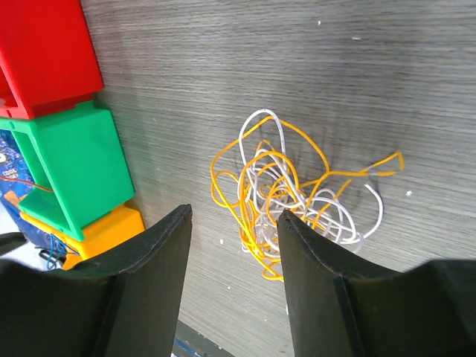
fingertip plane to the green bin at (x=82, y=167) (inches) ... 4
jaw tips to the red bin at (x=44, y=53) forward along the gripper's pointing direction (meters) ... 0.14
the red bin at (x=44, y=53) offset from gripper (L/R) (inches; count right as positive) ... -6
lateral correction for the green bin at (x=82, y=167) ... left
